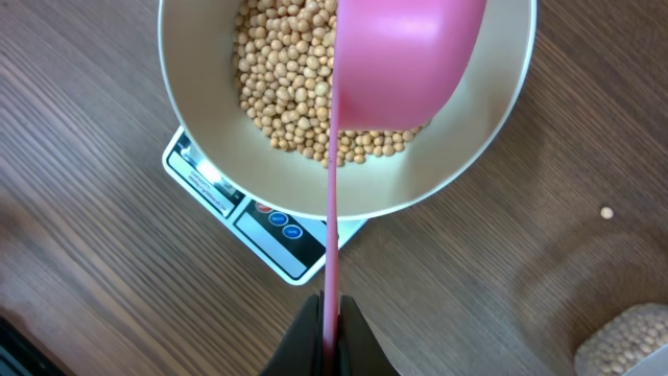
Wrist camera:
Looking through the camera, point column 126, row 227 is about 29.9cm away.
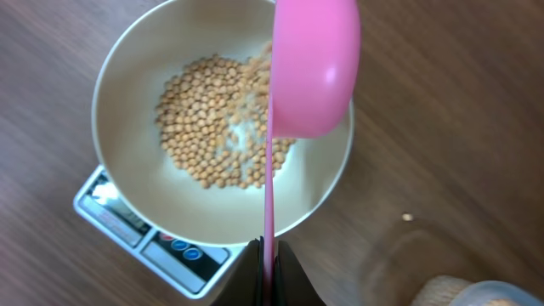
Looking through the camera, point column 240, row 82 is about 22.6cm away.
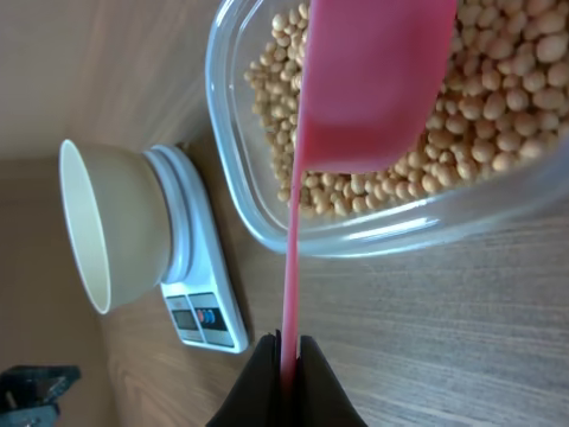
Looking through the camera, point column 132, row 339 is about 74.4cm away.
